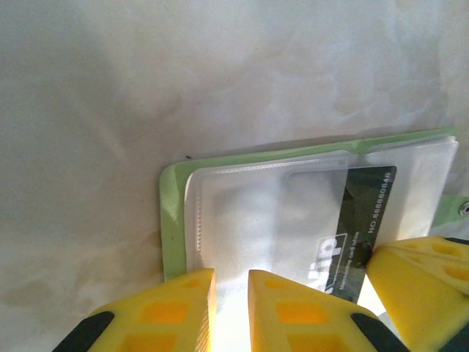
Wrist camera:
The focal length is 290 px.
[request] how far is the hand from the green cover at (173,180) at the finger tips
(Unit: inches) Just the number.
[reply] 1.6
